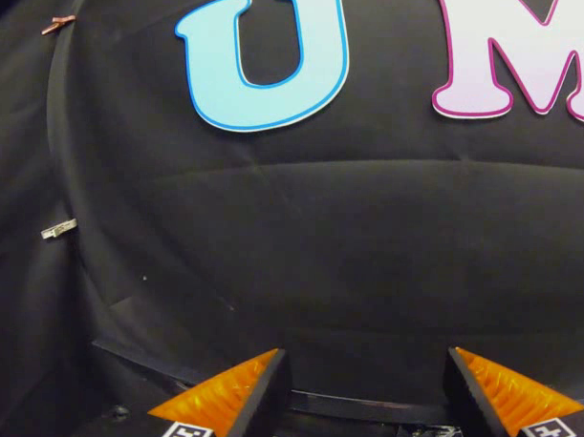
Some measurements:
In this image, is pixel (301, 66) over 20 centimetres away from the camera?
yes
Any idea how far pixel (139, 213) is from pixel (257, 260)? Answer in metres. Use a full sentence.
Between pixel (139, 213) and pixel (257, 260), the distance is 0.327 metres.
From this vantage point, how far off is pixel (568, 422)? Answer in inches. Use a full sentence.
In this image, the depth of pixel (568, 422) is roughly 1.7 inches.
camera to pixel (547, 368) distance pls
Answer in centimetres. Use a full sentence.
The distance from the camera to pixel (547, 368) is 44.0 centimetres.
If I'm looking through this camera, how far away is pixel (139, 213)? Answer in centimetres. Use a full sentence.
Pixel (139, 213) is at a depth of 67.4 centimetres.
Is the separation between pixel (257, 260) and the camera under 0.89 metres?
yes
